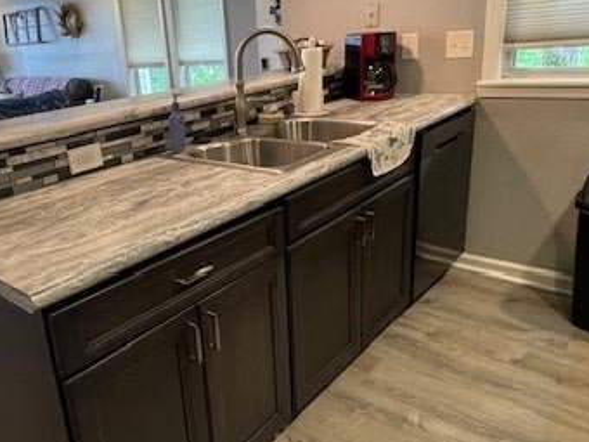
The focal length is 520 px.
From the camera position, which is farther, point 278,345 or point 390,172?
point 390,172

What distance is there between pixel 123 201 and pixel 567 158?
207 centimetres

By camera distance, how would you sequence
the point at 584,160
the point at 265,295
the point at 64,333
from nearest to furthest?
1. the point at 64,333
2. the point at 265,295
3. the point at 584,160

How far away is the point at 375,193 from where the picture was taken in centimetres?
199

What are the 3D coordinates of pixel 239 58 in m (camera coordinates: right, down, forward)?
(-0.23, -0.65, 2.02)

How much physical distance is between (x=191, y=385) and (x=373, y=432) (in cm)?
81

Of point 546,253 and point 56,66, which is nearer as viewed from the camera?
point 546,253

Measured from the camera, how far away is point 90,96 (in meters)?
6.09

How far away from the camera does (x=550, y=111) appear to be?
255 cm

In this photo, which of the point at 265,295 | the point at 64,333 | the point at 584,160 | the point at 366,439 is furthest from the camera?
the point at 584,160

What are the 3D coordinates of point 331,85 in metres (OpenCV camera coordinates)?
(0.18, -0.72, 2.81)

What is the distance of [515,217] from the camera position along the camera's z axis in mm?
2782

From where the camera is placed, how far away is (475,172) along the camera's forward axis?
282 cm

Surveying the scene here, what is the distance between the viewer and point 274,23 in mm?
4499

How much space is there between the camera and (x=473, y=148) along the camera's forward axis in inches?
110

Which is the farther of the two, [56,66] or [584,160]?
[56,66]

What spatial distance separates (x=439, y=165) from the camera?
2.45 metres

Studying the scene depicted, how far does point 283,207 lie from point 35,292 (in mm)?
785

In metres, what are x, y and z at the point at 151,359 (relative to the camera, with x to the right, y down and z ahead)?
(-0.34, 0.33, 1.19)

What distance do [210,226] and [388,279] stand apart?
3.93 ft

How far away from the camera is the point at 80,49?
253 inches

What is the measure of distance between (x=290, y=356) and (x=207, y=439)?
0.41 m

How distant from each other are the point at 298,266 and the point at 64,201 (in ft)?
2.42
